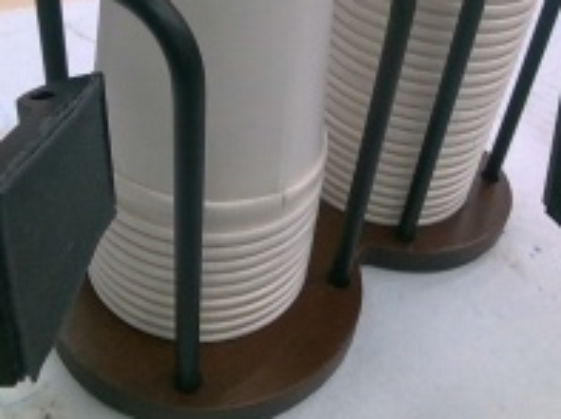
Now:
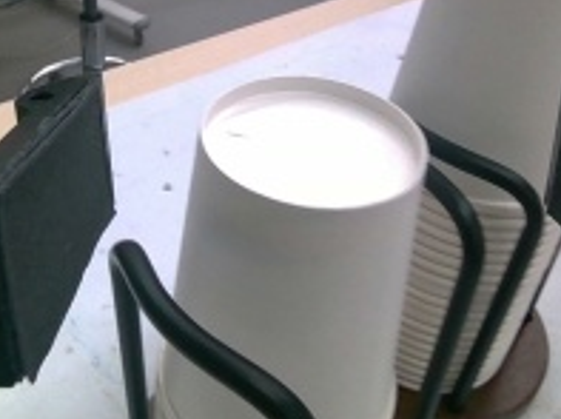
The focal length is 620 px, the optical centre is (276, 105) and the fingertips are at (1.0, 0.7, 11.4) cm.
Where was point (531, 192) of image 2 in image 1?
out of view
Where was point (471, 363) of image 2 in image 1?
[415, 185]
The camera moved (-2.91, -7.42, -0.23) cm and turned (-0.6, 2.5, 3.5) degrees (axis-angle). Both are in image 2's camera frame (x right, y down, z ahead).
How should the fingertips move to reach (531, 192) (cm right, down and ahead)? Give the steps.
In image 1: out of view, so can't triangulate
Estimated depth ≈ 17.9 cm
Right of the camera = (x - centre x) * depth / focal length = (531 - 276) * 17.9 / 620 = 7.4 cm
Down from the camera = (y - centre y) * depth / focal length = (192 - 105) * 17.9 / 620 = 2.5 cm
From the fingertips = (right, down, depth) - fingertips = (7.4, 2.5, 17.9) - (1.0, 0.7, 11.4) = (6.4, 1.8, 6.5) cm
Between the fingers? no
